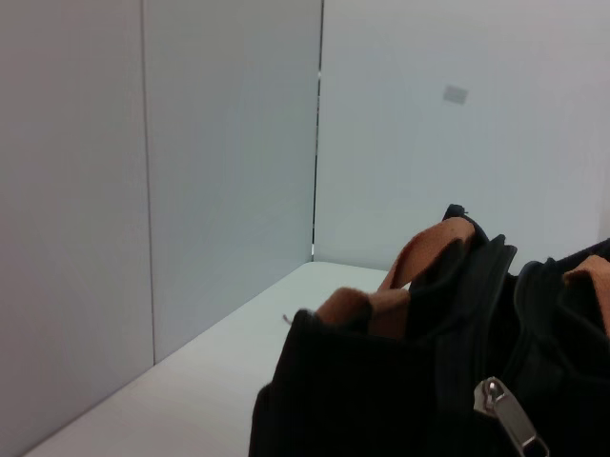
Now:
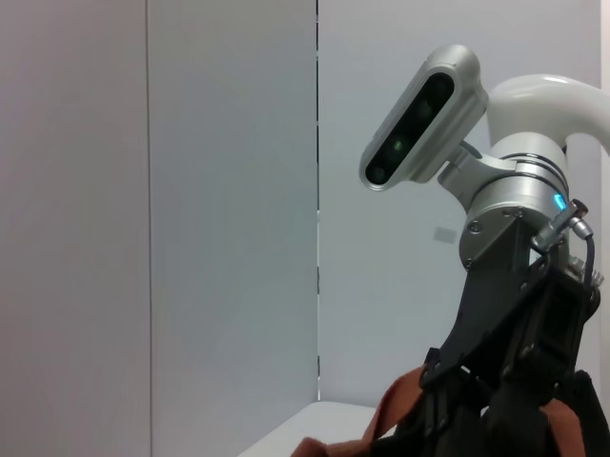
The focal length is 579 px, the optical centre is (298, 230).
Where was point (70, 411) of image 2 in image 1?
[68, 257]
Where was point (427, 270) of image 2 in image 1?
[434, 131]
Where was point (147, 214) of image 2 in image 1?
[141, 48]
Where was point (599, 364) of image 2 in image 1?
[600, 230]
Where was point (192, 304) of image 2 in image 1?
[190, 154]
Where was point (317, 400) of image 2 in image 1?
[312, 260]
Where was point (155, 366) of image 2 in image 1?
[154, 216]
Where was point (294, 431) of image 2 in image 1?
[289, 287]
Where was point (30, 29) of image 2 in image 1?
out of view
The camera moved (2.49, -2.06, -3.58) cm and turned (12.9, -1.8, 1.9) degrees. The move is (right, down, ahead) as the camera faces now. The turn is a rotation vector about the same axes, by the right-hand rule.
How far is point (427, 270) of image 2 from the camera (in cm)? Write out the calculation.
Same point in image 1: (434, 131)
Lens distortion: small
Without the rotation = (434, 131) rotated by (-12.9, 1.8, -1.9) degrees = (450, 257)
Parallax in x = 450 − 427 = 23 px
Pixels from centre = 450 − 298 = 152 px
Depth = (focal length × move right − pixels from centre × move ahead) / parallax = (579 × 2.49 − 152 × (-3.58)) / 23 = (1441.71 − (-544.16)) / 23 = 1985.87 / 23 = 86.3 cm
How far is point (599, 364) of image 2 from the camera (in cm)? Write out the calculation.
Same point in image 1: (600, 230)
Lens distortion: small
Without the rotation = (600, 230) rotated by (-12.9, 1.8, -1.9) degrees = (633, 353)
Parallax in x = 633 − 599 = 34 px
Pixels from centre = 633 − 298 = 335 px
Depth = (focal length × move right − pixels from centre × move ahead) / parallax = (579 × 2.49 − 335 × (-3.58)) / 34 = (1441.71 − (-1199.3)) / 34 = 2641.01 / 34 = 77.7 cm
